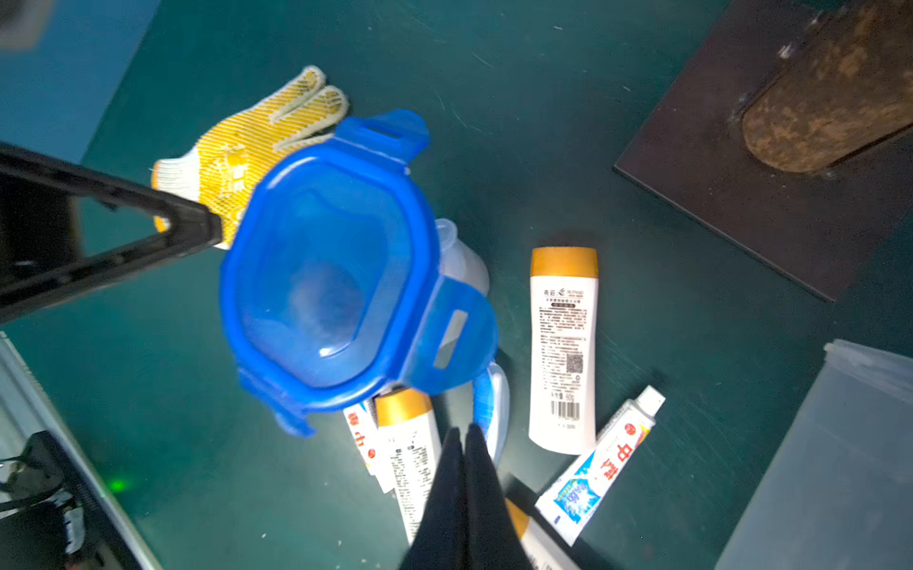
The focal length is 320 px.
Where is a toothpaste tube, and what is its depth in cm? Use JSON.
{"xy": [568, 503], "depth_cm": 20.7}
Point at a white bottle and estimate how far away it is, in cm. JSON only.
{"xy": [566, 271], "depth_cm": 20.5}
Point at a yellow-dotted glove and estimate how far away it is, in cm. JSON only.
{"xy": [217, 175], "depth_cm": 31.7}
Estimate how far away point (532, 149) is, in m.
0.246
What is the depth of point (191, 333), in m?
0.315
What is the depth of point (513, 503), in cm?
22.2
